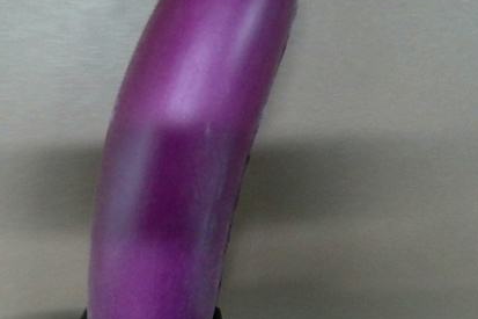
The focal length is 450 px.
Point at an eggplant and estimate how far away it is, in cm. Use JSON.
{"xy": [200, 73], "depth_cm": 10.5}
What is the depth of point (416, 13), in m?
0.154
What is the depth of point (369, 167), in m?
0.162
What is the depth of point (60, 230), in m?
0.159
